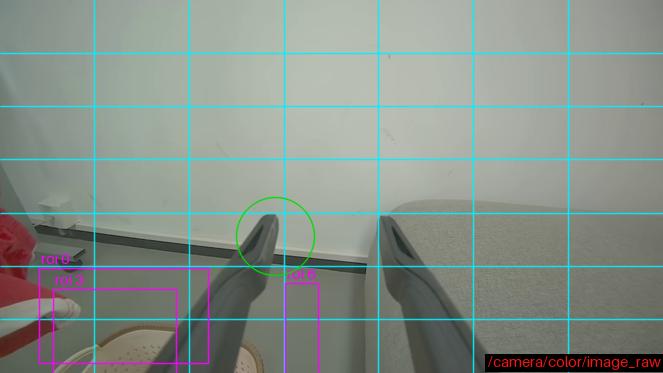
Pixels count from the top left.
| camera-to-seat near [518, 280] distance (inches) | 11.5 |
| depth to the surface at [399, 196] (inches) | 26.4 |
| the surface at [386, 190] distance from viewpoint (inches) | 26.3 |
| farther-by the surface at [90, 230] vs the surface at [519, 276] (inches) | 21.5 |
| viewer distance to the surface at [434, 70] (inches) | 20.7 |
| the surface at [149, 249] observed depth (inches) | 33.8 |
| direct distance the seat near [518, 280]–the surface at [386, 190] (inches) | 15.9 |
